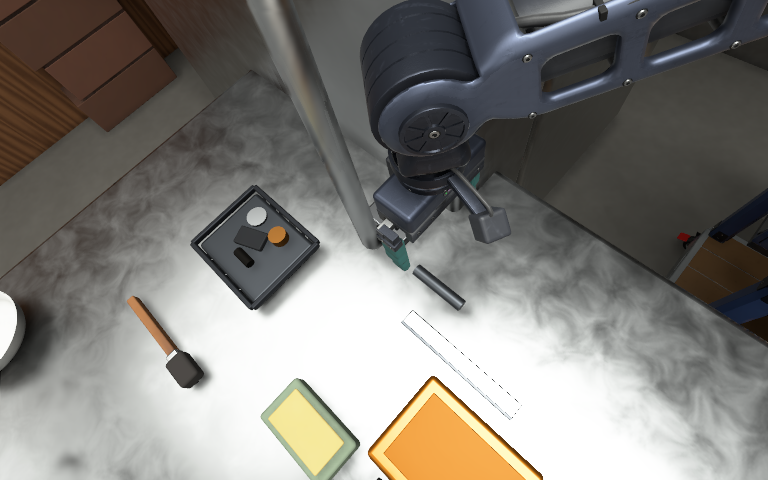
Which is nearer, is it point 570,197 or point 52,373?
point 52,373

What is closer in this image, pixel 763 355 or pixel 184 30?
pixel 763 355

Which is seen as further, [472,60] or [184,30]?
[184,30]

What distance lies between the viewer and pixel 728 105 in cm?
171.3

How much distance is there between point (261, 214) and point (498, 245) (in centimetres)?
44.5

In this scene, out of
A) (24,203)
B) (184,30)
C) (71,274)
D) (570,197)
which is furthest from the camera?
(24,203)

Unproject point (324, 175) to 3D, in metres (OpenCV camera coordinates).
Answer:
(-0.122, -0.132, 0.831)

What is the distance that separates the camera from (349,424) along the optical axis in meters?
0.635

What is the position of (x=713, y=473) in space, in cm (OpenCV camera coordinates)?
(44.2, 31.3, 54.5)

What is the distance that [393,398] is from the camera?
64.1cm

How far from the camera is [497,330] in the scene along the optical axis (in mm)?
659

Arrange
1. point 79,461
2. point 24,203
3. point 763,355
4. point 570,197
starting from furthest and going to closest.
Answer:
point 24,203 → point 570,197 → point 79,461 → point 763,355

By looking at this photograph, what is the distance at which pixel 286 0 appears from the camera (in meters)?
0.310

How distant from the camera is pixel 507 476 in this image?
48.8 cm

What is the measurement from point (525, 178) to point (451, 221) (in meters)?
0.512

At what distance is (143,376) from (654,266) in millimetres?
1622

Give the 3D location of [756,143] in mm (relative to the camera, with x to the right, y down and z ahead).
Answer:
(1491, -386, 1627)

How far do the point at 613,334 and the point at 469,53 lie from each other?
1.819ft

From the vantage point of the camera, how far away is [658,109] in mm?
1754

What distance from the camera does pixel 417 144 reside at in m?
0.274

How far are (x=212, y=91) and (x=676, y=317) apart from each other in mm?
1613

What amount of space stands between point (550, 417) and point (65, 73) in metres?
2.380

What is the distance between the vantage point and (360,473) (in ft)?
1.986
